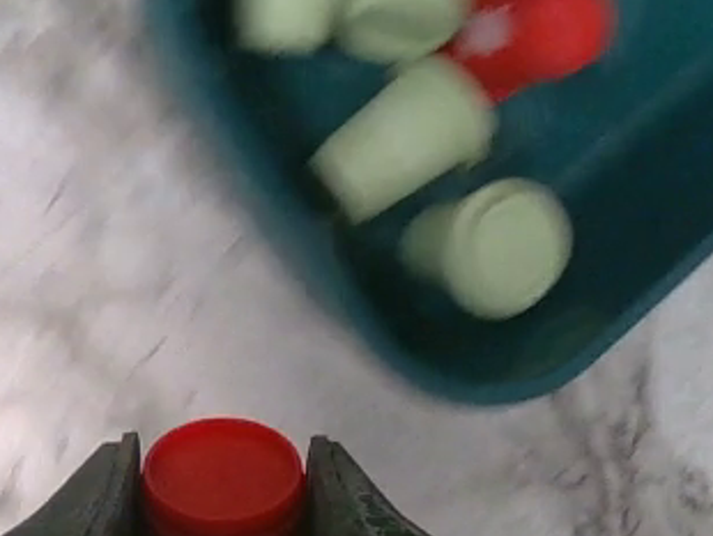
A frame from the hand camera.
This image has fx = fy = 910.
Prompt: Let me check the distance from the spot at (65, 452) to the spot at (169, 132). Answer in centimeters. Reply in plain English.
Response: The 3D distance between the spot at (65, 452) and the spot at (169, 132) comes to 9.7 cm.

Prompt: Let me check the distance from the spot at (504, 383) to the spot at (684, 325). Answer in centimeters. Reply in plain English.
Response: The 3D distance between the spot at (504, 383) and the spot at (684, 325) comes to 13.9 cm.

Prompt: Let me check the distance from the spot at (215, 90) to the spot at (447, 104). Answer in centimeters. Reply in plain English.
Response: The 3D distance between the spot at (215, 90) and the spot at (447, 104) comes to 8.6 cm.

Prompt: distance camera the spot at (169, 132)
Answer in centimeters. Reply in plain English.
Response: Along the camera's viewing axis, the spot at (169, 132) is 25.9 cm out.

